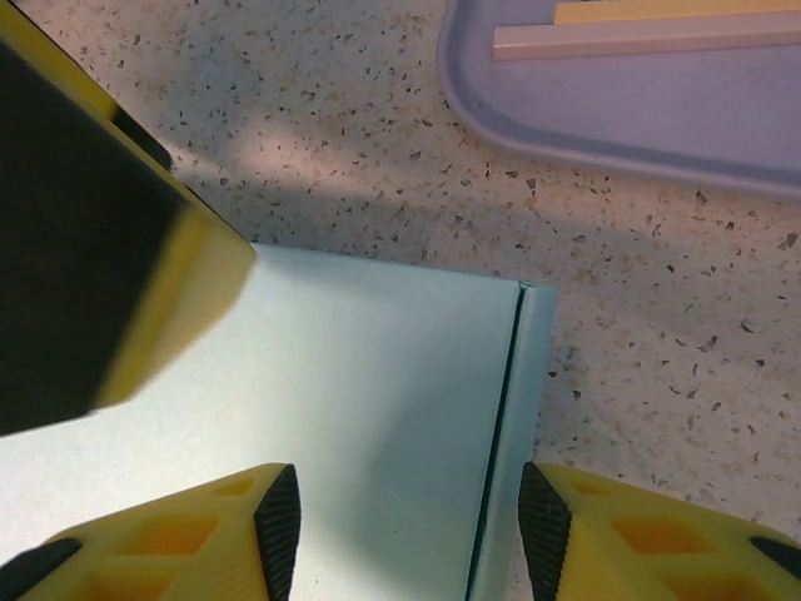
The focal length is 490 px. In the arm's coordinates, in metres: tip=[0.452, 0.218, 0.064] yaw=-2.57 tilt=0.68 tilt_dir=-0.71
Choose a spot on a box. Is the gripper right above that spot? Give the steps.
Box: at (384, 378)
Going straight down, the gripper lands at: (421, 478)
Offset right in the image ≈ -0.008 m
Offset up in the image ≈ 0.022 m
Image right, in the arm's axes = (cos(yaw), sin(yaw)) = (cos(-2.57), sin(-2.57)) = (-0.841, -0.541)
Image up, in the arm's axes = (-sin(yaw), cos(yaw)) = (0.541, -0.841)
Move = offset right * image right + offset up * image up = -0.008 * (-0.841, -0.541) + 0.022 * (0.541, -0.841) = (0.019, -0.014) m
New position = tip + move = (0.452, 0.218) + (0.019, -0.014) = (0.471, 0.204) m
Length of the move = sqrt(0.019^2 + (-0.014)^2) = 0.024 m
Lined up (within 0.02 m)? 0.024 >= 0.02, so no
